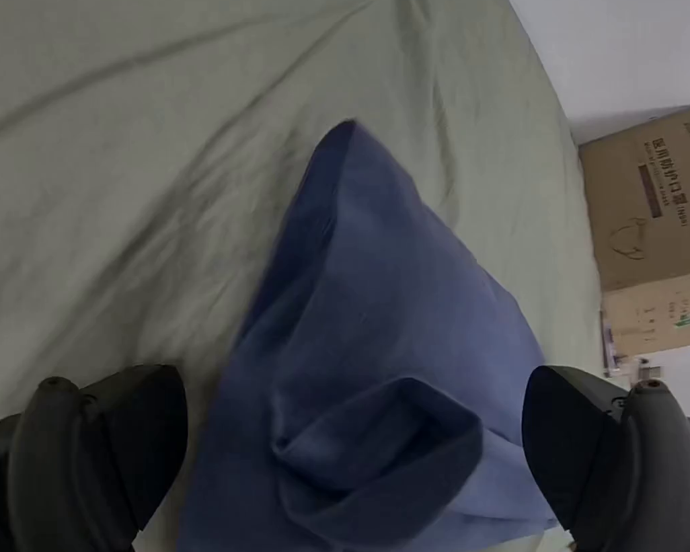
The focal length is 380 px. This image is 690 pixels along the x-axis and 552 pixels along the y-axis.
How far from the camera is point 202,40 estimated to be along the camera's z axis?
117 millimetres

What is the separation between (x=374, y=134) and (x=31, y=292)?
170 millimetres

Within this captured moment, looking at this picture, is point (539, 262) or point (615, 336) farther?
point (615, 336)

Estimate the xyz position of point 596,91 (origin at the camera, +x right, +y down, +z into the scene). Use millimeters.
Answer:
(806, -548, 937)

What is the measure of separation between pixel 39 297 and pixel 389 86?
0.209 m

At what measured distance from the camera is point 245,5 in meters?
0.133

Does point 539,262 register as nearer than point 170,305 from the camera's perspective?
No

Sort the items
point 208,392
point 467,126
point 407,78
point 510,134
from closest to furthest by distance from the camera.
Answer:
point 208,392 → point 407,78 → point 467,126 → point 510,134

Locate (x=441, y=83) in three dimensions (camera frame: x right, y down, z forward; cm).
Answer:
(7.8, -15.2, 27.2)

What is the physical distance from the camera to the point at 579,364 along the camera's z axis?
20.89 inches

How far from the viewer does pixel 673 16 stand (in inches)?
24.48

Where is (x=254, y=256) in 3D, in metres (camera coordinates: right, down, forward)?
(-0.031, -0.006, 0.129)

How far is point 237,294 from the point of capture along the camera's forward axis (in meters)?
0.122

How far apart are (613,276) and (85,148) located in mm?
1098

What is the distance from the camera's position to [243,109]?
0.426 ft

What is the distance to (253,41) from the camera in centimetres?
13.5

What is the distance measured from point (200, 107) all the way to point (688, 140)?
1362 mm

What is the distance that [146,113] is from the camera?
102 mm

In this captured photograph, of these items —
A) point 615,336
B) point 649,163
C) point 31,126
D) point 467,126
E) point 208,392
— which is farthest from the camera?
point 615,336

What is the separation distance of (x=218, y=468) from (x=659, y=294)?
1.102 m

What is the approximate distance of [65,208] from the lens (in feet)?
0.273

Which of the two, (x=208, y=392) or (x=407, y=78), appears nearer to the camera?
(x=208, y=392)

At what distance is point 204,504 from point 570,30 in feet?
4.037
